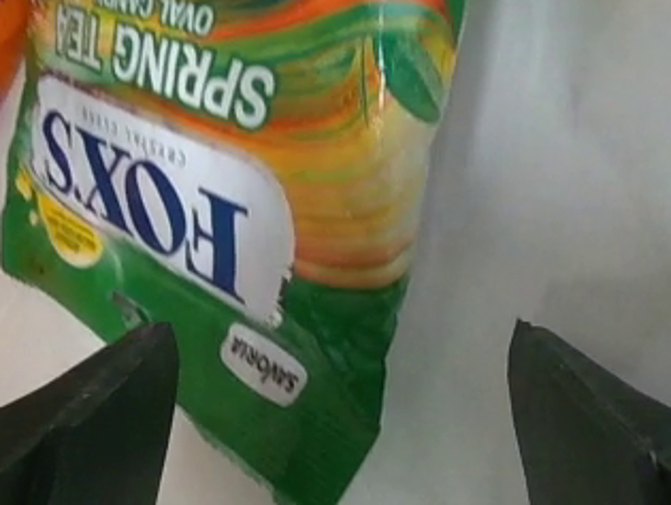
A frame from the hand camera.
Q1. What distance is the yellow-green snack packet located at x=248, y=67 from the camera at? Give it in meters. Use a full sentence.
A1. The yellow-green snack packet located at x=248, y=67 lies at roughly 0.152 meters from the camera.

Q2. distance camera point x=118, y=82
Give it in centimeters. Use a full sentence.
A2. The camera sees point x=118, y=82 at a depth of 17.5 centimeters.

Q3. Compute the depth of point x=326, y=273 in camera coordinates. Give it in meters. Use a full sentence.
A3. From the lens, point x=326, y=273 is about 0.146 meters away.

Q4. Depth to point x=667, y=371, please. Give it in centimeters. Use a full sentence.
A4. The z-distance from the camera to point x=667, y=371 is 14.0 centimeters.

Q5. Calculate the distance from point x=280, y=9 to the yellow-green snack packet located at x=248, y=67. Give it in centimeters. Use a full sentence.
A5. As the crow flies, point x=280, y=9 to the yellow-green snack packet located at x=248, y=67 is 1.2 centimeters.

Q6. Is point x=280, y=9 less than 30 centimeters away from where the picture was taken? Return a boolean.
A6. true

